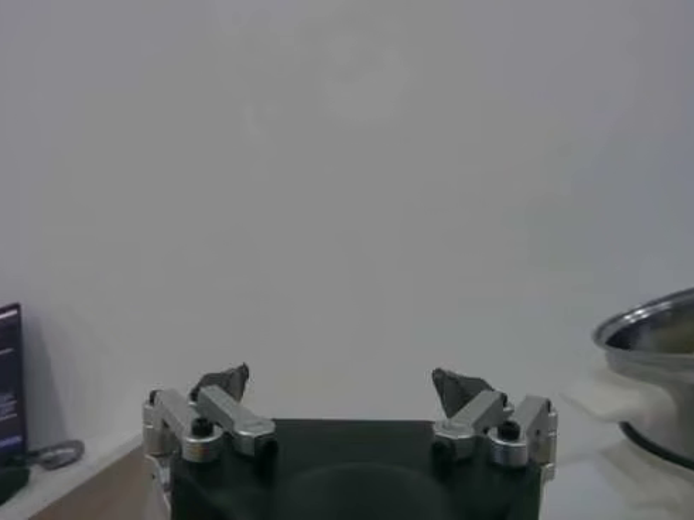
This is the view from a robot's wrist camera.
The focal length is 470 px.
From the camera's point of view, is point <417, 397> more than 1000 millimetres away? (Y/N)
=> N.
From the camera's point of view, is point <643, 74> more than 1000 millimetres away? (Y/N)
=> N.
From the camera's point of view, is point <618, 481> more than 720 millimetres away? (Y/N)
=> N.
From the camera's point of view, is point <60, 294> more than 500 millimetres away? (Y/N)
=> Y.
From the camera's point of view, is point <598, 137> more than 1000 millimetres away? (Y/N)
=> N.
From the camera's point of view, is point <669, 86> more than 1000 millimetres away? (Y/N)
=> N.
